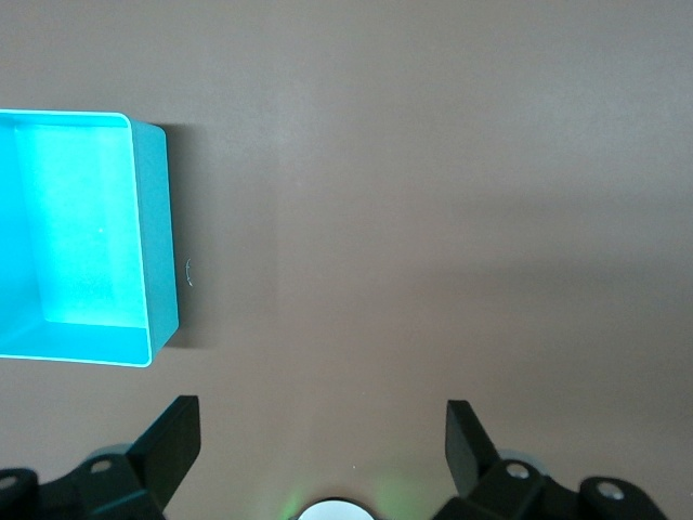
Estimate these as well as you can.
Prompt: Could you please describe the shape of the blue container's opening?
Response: Roughly rectangular, with rounded corners

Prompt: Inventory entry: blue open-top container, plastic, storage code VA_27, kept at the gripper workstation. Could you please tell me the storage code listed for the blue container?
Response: The listed storage code is VA_27.

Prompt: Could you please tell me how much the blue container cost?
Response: I'm sorry, but its price can't be told from the photo.

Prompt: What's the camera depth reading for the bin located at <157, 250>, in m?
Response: roughly 0.578 meters

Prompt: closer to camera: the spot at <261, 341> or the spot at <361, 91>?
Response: the spot at <361, 91>

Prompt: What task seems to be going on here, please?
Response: Unclear; the open gripper holds nothing

